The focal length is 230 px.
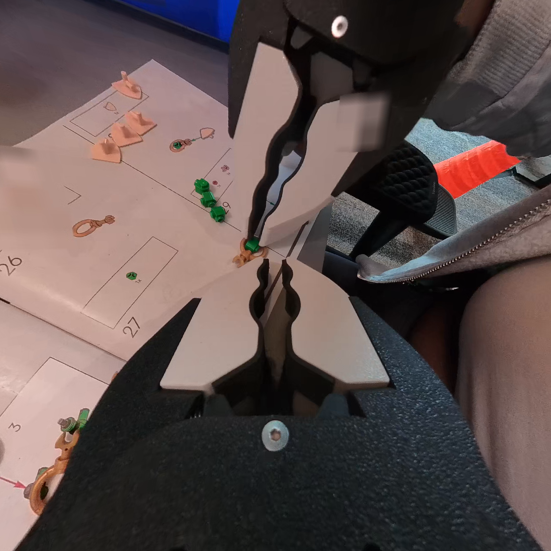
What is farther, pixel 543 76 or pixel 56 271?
pixel 543 76

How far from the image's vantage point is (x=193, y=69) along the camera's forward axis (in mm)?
195

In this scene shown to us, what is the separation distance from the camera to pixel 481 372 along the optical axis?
0.454 feet

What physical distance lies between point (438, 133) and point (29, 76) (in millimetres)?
2118

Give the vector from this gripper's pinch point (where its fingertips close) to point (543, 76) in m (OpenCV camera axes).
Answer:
(0.174, -0.120, 0.006)

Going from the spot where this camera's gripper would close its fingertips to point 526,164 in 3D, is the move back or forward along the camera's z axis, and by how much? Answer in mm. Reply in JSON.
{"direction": "forward", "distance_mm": 1644}

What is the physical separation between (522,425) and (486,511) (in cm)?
11.4

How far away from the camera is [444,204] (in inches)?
13.94

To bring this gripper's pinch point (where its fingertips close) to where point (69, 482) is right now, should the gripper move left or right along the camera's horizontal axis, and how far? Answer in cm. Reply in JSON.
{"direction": "left", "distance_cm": 4.2}

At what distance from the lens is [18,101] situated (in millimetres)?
142

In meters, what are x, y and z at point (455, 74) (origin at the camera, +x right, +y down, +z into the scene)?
(0.117, -0.131, 0.150)

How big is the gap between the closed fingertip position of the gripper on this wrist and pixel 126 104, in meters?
0.157

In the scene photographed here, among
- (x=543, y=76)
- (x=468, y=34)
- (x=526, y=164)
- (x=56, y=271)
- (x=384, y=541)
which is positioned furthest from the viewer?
(x=526, y=164)

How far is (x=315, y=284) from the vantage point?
4.02 inches

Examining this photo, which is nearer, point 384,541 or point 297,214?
point 384,541

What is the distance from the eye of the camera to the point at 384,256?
1.101 meters

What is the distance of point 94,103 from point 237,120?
118 mm

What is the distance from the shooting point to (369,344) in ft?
0.243

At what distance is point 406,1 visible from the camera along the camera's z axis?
8.3 cm

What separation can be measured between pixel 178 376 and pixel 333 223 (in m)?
1.096

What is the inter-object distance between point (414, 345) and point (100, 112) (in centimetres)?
29.8

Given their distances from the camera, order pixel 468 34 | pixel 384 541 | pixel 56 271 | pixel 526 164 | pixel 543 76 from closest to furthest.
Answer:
pixel 384 541 → pixel 468 34 → pixel 56 271 → pixel 543 76 → pixel 526 164

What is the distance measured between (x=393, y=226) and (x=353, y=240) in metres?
0.722

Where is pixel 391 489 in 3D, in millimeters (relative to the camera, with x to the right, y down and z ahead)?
(21, 39, 42)

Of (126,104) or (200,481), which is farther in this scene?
(126,104)

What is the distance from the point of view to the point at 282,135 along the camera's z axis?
0.116 m

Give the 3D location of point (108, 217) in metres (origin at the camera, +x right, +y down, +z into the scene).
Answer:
(-0.098, -0.034, 0.136)
